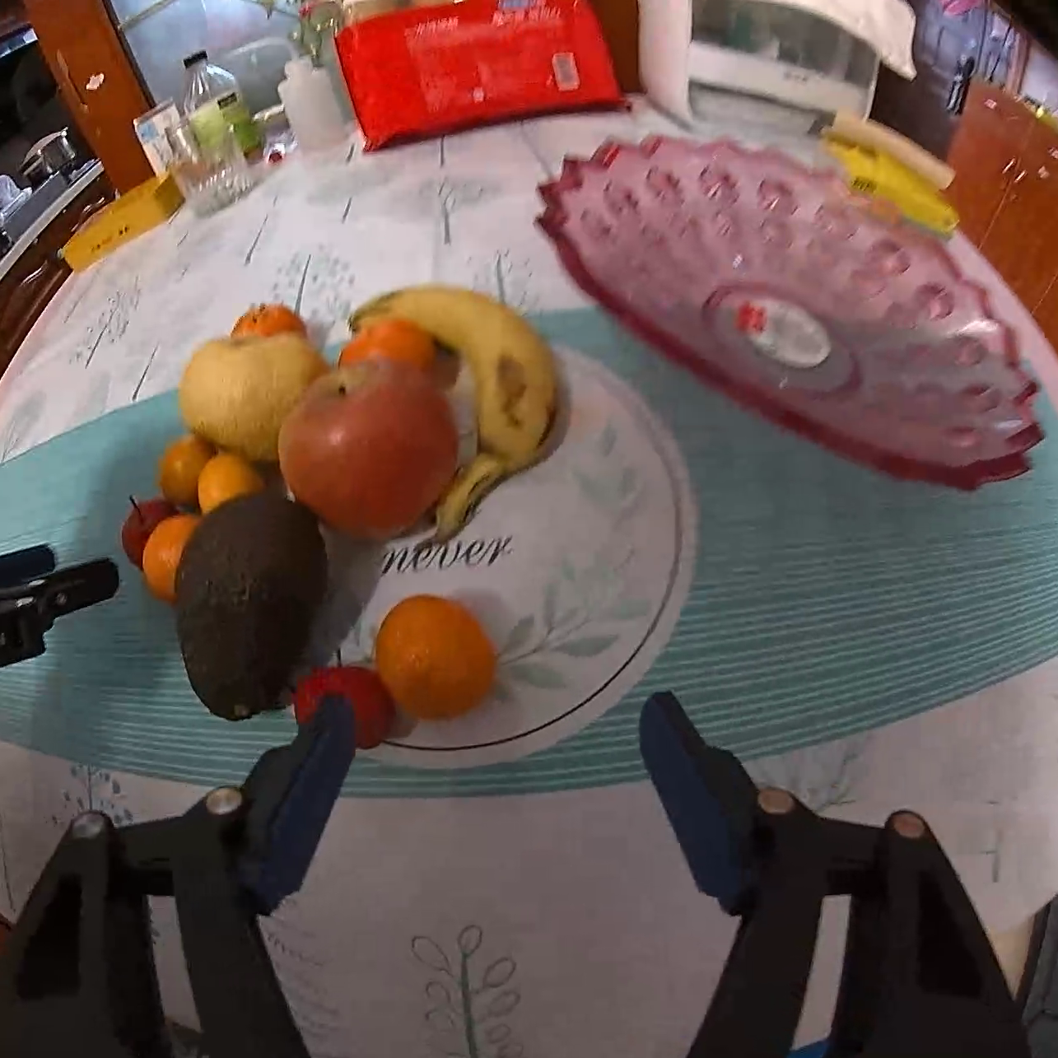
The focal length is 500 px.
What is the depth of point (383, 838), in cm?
15.9
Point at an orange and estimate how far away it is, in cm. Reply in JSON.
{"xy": [435, 655], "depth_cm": 15.0}
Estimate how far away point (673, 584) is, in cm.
18.5
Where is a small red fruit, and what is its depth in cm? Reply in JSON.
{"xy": [374, 706], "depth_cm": 15.5}
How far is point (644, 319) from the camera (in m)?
0.15
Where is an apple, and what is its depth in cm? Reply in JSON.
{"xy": [369, 449], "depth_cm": 15.8}
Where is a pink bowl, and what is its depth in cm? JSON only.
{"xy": [908, 396], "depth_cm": 18.9}
